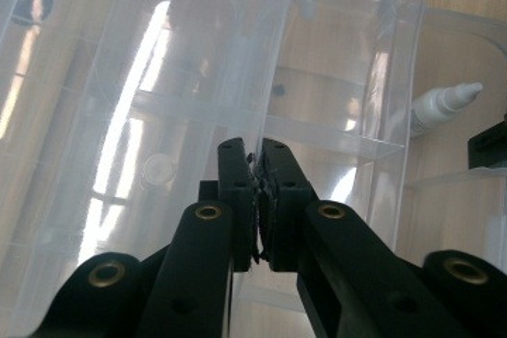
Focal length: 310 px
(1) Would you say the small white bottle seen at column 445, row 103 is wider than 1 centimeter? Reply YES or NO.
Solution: YES
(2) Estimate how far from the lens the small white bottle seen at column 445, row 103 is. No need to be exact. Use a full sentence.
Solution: The distance between the lens and the small white bottle seen at column 445, row 103 is 24 centimeters.
